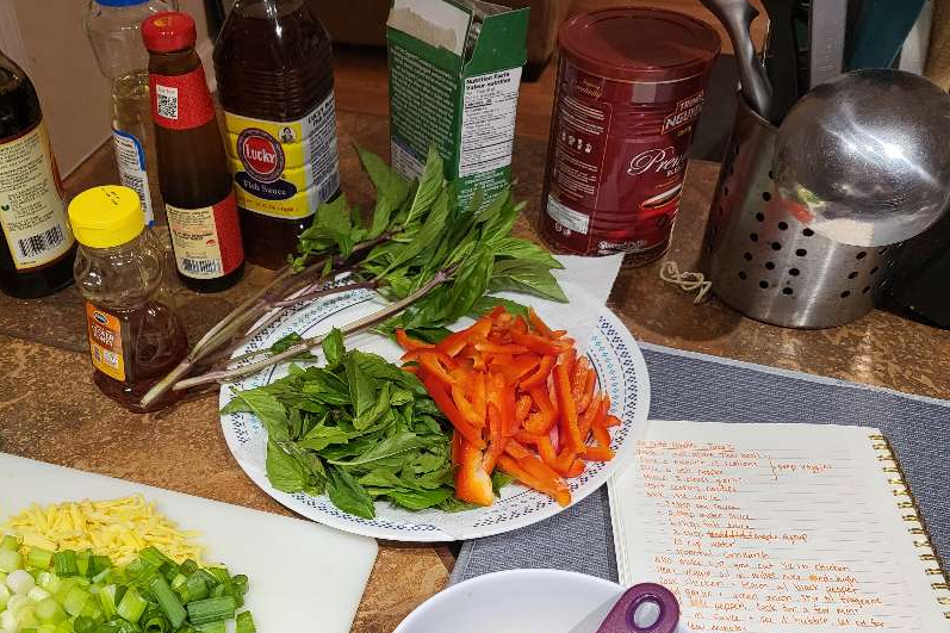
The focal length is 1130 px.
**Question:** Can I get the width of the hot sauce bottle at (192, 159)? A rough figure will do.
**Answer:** Approx. 5cm.

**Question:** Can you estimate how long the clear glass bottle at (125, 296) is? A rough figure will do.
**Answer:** Approx. 15cm.

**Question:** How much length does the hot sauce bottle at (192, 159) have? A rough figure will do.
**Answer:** Approx. 20cm.

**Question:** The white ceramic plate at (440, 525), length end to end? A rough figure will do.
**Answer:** Approx. 26cm.

